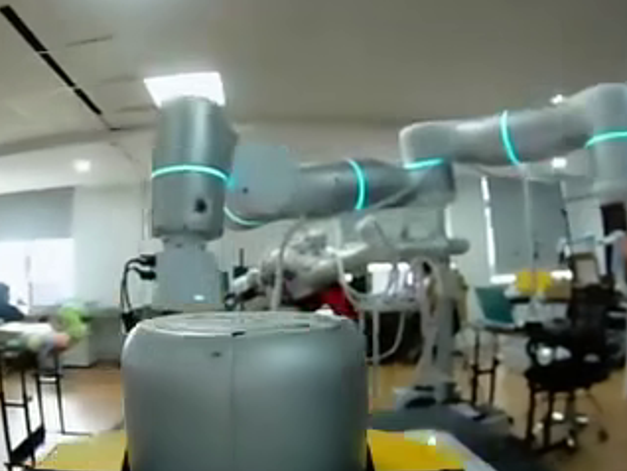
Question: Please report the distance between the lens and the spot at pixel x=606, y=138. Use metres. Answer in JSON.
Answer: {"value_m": 0.51}

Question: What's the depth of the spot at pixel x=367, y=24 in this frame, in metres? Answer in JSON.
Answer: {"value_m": 2.51}

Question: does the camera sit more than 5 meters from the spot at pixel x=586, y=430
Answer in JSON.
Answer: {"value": false}

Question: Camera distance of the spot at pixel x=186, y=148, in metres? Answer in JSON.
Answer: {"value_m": 0.48}

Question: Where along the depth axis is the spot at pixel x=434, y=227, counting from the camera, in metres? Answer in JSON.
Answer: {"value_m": 2.28}

